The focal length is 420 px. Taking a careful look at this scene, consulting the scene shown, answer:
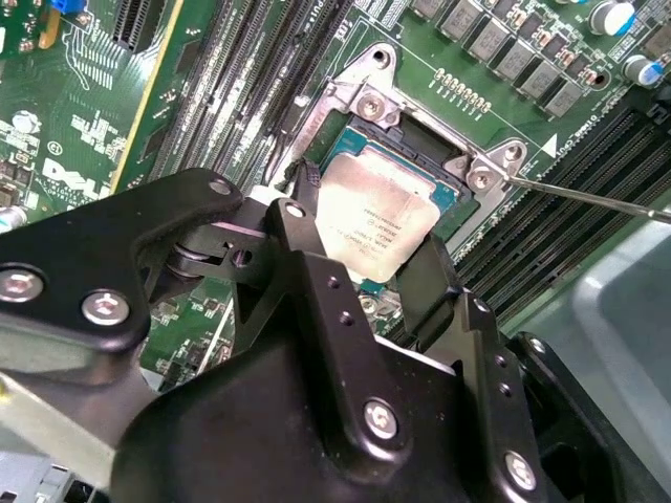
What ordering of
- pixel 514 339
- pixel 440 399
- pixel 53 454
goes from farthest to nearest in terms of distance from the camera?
1. pixel 514 339
2. pixel 440 399
3. pixel 53 454

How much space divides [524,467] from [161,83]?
0.12 metres

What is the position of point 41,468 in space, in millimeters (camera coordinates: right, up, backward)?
(-155, -117, -218)

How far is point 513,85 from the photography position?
0.13m

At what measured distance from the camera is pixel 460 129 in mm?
141

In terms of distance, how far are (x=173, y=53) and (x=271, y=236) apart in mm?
54

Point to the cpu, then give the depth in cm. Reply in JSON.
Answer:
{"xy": [372, 215], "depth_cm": 15.0}

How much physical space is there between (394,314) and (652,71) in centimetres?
12.5

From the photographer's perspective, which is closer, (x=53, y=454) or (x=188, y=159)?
(x=53, y=454)

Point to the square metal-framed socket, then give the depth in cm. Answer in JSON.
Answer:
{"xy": [369, 105], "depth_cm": 13.2}

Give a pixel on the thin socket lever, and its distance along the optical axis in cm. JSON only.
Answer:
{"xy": [585, 197], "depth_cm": 11.6}

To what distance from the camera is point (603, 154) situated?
14.3 cm

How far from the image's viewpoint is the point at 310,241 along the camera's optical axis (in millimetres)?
105

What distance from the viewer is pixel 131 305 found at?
6.6 cm

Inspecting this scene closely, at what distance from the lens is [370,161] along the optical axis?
143 mm

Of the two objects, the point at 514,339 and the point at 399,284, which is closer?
the point at 514,339

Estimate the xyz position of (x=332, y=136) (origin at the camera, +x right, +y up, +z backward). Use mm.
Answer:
(0, 39, -144)

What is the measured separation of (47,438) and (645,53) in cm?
17.5

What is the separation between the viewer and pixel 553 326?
0.18m

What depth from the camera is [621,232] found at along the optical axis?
161 millimetres
